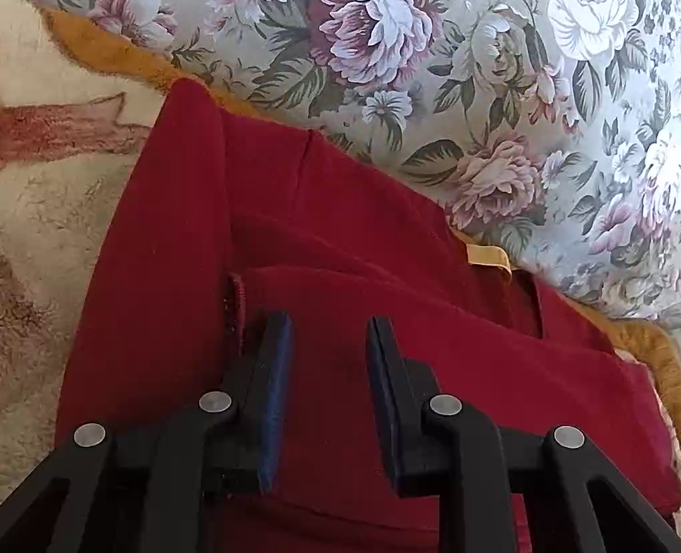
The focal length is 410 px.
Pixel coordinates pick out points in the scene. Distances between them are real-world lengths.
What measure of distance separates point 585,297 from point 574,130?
0.198 meters

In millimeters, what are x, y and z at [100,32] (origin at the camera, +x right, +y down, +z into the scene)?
(-136, -134, 173)

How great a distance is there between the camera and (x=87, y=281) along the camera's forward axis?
0.109 meters

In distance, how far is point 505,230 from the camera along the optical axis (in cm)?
32.9

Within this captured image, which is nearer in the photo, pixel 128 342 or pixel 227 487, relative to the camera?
pixel 227 487

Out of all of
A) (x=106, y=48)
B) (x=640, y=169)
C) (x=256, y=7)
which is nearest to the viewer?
(x=106, y=48)

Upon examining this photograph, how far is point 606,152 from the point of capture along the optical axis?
31.3 centimetres

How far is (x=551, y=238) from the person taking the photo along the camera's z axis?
13.57 inches

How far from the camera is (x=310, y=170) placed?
0.205 m

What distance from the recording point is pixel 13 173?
0.106 m

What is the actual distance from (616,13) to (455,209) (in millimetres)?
249

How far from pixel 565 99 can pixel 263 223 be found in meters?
0.271

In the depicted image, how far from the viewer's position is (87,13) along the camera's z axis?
18.0 centimetres

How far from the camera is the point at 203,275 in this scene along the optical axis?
0.398 feet

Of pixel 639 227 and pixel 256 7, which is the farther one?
pixel 639 227

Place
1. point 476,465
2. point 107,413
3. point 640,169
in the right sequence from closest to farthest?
point 476,465 < point 107,413 < point 640,169

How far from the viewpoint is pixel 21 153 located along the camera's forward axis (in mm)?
112

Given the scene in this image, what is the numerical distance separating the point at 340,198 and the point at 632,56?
33.1 centimetres

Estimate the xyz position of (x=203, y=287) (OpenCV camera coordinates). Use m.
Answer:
(-0.041, 0.004, 0.119)

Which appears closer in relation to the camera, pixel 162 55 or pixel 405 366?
pixel 405 366

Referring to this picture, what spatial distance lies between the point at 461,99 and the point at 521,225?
128mm

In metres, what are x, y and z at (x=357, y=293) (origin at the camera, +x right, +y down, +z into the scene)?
(0.007, 0.007, 0.161)

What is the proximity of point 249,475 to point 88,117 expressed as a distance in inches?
6.29
